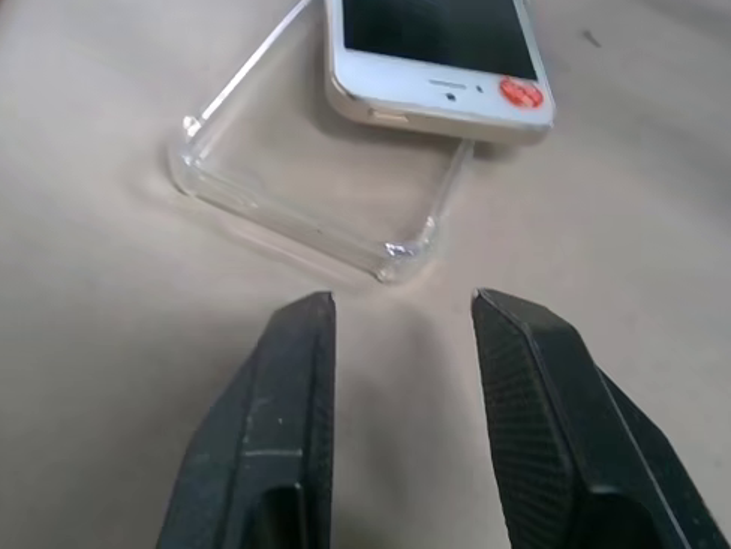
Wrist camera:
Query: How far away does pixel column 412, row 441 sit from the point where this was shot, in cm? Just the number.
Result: 10
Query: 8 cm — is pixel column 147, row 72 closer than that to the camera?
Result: nope
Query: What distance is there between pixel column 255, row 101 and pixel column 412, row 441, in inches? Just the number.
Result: 3
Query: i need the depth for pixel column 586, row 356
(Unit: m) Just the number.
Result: 0.07
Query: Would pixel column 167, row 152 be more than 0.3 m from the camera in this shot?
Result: nope
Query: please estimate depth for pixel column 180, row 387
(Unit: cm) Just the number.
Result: 9
